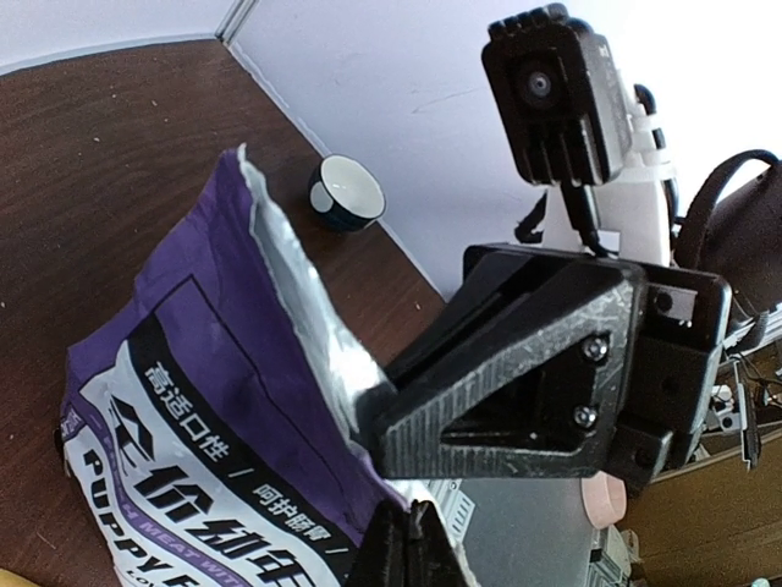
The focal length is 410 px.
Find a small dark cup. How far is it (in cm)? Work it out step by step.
Location: (346, 196)
Endpoints: (317, 168), (372, 222)
Apparent size = √((372 − 317)² + (222 − 168)²) = 77 px
Actual size ≈ 10.4 cm
Distance = focal length × actual size / apparent size = 410 × 10.4 / 77 = 55.4 cm
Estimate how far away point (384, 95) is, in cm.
60.9
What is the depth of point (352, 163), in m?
0.57
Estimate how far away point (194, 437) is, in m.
0.13
